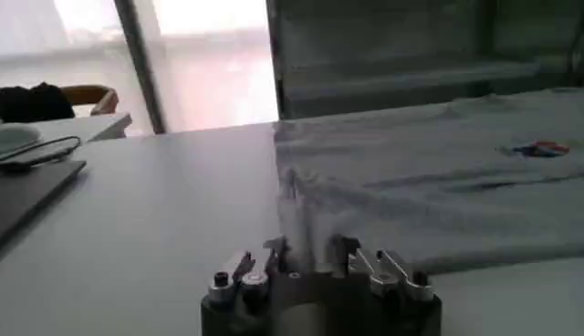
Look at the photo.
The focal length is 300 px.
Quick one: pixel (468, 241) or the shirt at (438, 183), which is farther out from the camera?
In terms of distance to the camera, between the shirt at (438, 183) and pixel (468, 241) the larger belongs to the shirt at (438, 183).
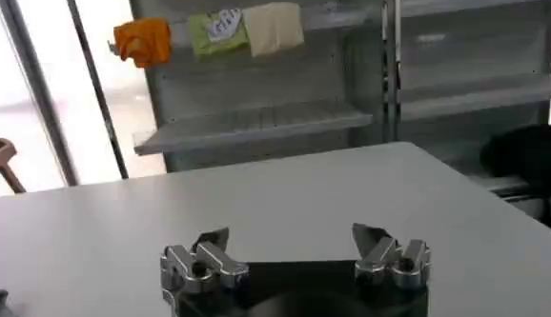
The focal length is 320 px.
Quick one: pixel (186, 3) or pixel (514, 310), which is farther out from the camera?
In terms of distance to the camera, between pixel (514, 310) and pixel (186, 3) the larger belongs to pixel (186, 3).
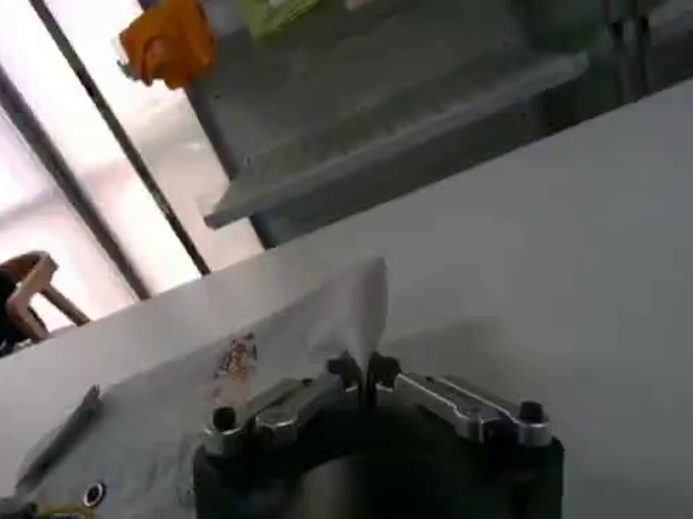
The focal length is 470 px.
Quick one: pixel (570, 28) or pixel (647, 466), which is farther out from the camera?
In terms of distance to the camera, between pixel (647, 466) and pixel (570, 28) the larger belongs to pixel (570, 28).
